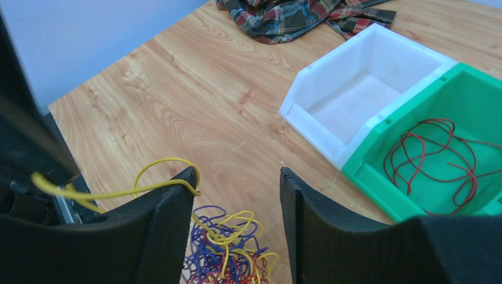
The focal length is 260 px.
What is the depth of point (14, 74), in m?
0.091
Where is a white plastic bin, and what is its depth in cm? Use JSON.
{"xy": [356, 85], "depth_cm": 40.1}
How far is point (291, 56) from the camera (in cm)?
46.9
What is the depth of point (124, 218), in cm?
7.4
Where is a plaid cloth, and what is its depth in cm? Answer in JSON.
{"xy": [274, 21], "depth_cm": 49.3}
